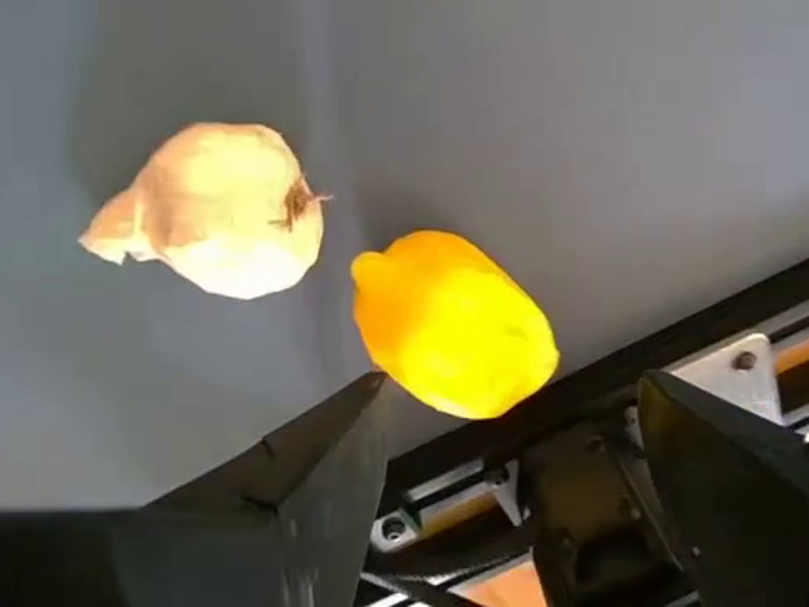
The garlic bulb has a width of 2 in.
